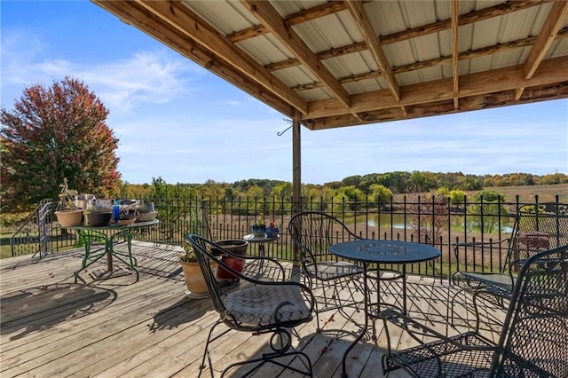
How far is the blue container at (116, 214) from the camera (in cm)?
317.7
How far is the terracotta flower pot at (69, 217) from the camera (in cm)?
316.2
